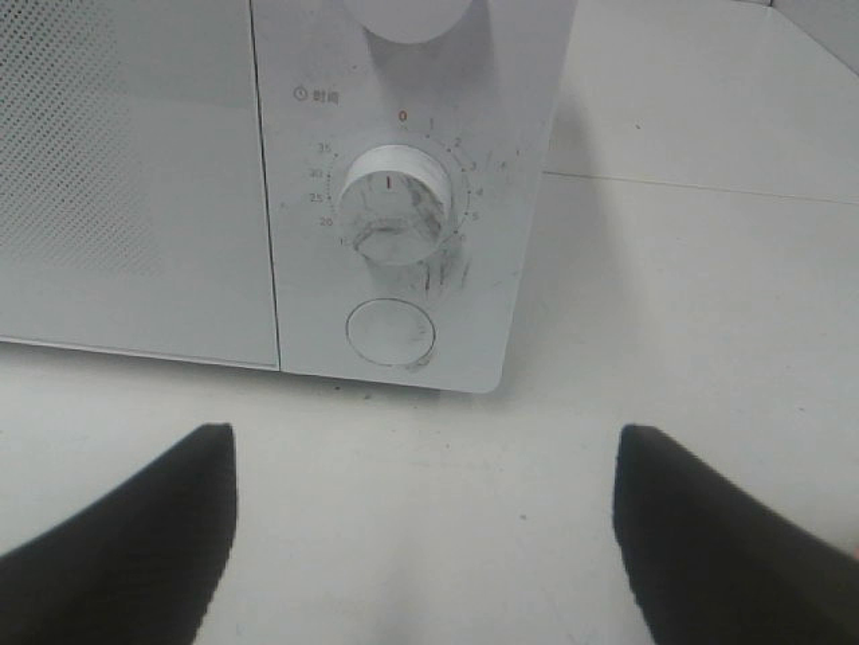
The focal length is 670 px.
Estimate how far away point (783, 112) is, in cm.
62.3
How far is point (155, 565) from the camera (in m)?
0.085
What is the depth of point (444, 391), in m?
0.309
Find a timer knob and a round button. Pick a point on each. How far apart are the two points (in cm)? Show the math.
Timer knob: at (393, 200), depth ≈ 21.2 cm
Round button: at (391, 332), depth ≈ 26.8 cm
Offset in the image plane ≈ 4.5 cm
Depth offset = 26.8 - 21.2 = 5.6 cm
Total distance = √(offset in the image plane² + depth offset²) = √(4.5² + 5.6²) = 7.2 cm
